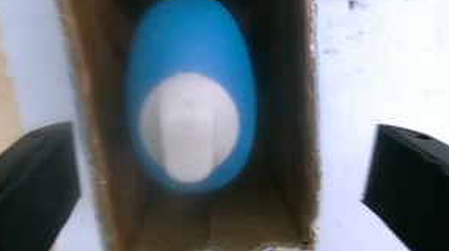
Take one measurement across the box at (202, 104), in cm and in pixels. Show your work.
Physical size ≈ 9.8 cm
Endpoints: (80, 107), (315, 102)
Apparent size = √((315 - 80)² + (107 - 102)²) = 235 px
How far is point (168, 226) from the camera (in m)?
0.183
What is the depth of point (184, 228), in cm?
17.8
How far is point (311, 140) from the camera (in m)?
0.138
